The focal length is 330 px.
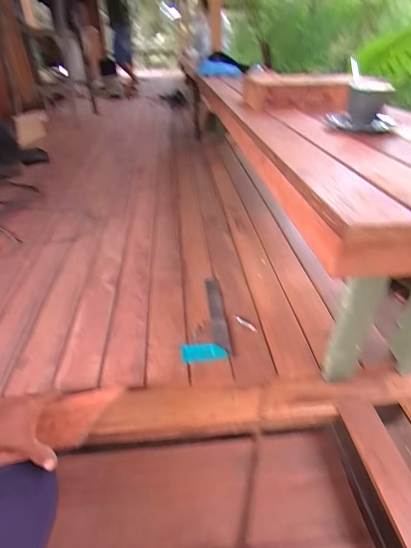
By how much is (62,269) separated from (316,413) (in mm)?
799

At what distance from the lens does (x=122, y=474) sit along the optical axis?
64.2cm

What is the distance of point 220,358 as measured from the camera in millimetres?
727

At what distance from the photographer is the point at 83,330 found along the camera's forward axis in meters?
0.804

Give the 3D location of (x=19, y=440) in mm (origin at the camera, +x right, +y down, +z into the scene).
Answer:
(-283, 253, 507)

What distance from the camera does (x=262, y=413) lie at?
2.148ft

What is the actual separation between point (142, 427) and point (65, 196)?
1052mm

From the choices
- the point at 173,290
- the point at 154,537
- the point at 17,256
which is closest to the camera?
the point at 154,537

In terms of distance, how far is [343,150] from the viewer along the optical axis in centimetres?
58.6

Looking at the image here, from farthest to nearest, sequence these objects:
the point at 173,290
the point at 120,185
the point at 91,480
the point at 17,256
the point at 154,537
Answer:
the point at 120,185 > the point at 17,256 > the point at 173,290 > the point at 91,480 > the point at 154,537

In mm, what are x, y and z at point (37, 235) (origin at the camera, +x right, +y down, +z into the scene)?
(-595, -136, 1185)

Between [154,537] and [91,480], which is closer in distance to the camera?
[154,537]

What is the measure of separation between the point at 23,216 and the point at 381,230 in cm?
133.9

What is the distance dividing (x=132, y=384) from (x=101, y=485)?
186 mm

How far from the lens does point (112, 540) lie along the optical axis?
56.2cm

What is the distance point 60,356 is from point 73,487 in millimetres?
256

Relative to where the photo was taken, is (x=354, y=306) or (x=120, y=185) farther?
(x=120, y=185)

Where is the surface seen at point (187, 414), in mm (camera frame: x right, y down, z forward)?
(-34, 274, 653)

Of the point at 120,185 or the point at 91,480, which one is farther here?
the point at 120,185

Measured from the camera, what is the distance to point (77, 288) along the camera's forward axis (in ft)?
3.100

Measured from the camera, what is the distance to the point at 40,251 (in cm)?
111.0

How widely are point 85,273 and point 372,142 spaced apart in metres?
0.809

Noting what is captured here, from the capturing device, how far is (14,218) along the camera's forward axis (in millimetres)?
1305
